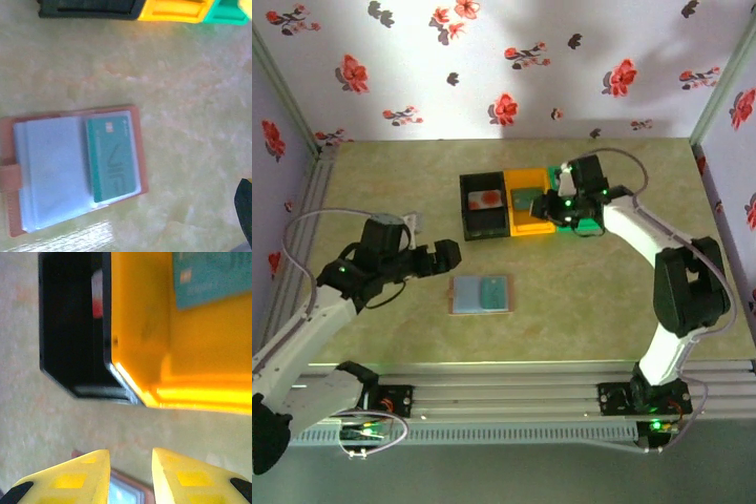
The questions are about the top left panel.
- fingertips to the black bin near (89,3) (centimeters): 20.7
